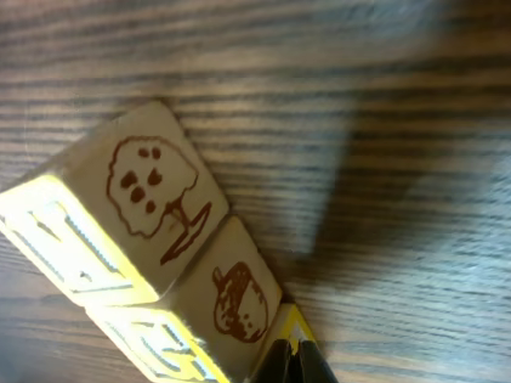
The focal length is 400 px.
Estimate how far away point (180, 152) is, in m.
0.08
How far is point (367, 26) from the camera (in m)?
0.06
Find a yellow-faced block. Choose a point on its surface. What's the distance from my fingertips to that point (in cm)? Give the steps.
Where the fingertips would meet: at (291, 362), depth ~ 9.5 cm
Yellow-faced block: at (111, 214), depth ~ 6.9 cm
Forward = object depth - fingertip depth = 6.9 - 9.5 = -2.6 cm
Right of the fingertips ~ -3.2 cm
Down from the fingertips ~ -3.5 cm
Distance = sqrt(forward**2 + right**2 + down**2) = sqrt((-2.6)**2 + (-3.2)**2 + (-3.5)**2) = 5.4 cm
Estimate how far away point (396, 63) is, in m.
0.06
